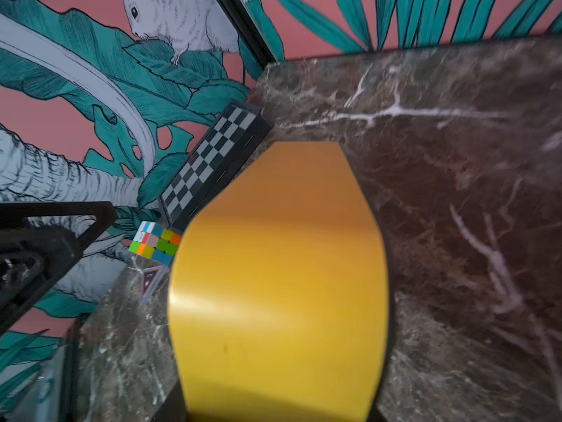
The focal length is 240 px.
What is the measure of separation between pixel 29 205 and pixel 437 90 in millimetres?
388

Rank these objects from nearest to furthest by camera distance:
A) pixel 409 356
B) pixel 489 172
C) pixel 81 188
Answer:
pixel 409 356
pixel 489 172
pixel 81 188

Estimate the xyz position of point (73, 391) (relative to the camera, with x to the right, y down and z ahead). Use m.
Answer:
(-0.379, 0.306, 0.396)

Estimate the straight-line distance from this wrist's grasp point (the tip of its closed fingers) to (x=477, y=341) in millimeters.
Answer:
154

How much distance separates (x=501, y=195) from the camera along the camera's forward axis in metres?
0.195

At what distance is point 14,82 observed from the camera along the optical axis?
353 mm

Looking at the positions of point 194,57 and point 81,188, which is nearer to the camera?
point 81,188

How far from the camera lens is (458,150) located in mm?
228

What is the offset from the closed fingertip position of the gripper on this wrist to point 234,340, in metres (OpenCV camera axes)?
(-0.003, -0.030, -0.049)

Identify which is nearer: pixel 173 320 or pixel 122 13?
pixel 173 320

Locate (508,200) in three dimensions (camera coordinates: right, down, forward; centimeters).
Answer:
(17.1, -0.7, 19.2)

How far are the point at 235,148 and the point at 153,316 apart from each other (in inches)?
11.42

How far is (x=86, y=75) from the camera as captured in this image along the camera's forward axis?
0.401 metres

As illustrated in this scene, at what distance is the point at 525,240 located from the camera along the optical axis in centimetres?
17.5

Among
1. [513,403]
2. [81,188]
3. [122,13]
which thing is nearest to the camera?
[513,403]

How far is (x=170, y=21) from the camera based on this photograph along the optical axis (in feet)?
1.485

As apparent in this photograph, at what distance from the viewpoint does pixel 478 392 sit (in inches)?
5.99

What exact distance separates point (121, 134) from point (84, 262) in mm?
280

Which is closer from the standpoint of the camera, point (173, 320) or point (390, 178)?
point (173, 320)

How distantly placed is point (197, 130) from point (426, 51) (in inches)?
17.58

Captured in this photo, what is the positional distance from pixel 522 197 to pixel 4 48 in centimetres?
65.5

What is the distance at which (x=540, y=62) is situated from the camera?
226mm

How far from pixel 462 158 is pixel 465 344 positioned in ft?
0.473

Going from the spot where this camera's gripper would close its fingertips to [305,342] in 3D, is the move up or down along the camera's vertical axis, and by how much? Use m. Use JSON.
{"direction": "up", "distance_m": 0.030}

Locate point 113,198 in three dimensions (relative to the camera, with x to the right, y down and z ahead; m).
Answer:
(-0.365, -0.026, 0.490)

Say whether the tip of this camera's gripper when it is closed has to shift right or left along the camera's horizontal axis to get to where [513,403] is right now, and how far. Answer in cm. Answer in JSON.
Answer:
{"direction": "right", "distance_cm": 14.0}

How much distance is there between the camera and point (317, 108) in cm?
37.3
